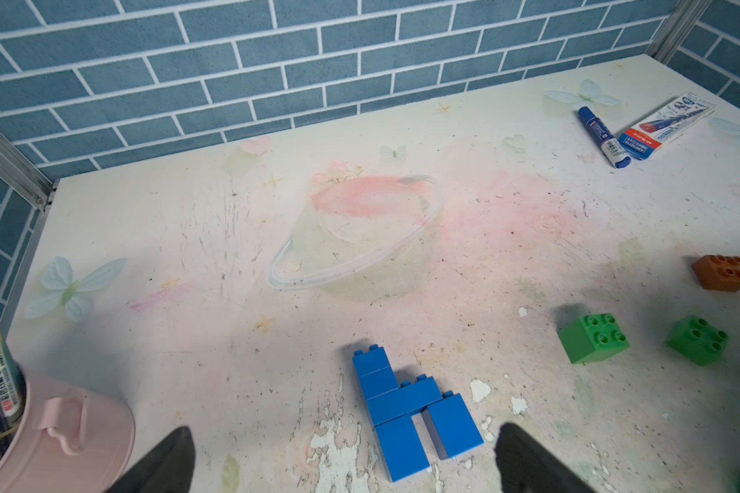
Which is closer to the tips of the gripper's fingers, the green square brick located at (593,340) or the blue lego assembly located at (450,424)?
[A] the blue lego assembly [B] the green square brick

A

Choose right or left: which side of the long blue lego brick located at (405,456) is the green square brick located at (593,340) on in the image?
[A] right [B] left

A

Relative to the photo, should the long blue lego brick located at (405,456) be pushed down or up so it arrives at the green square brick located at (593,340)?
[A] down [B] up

B

